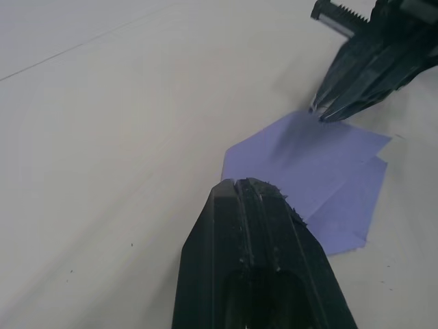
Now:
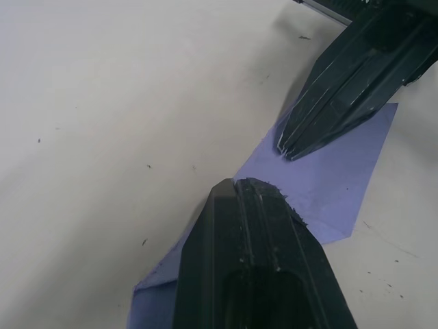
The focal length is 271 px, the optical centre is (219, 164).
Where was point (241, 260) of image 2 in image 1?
on the gripper
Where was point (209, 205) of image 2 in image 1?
on the gripper
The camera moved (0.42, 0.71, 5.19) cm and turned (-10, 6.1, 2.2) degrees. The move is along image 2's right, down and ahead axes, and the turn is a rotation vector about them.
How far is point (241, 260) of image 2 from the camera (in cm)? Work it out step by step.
In image 1: it moves with the camera, so can't triangulate
Estimated depth ≈ 5.8 cm
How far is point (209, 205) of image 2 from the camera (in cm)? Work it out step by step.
In image 1: it moves with the camera, so can't triangulate
Estimated depth ≈ 7.6 cm
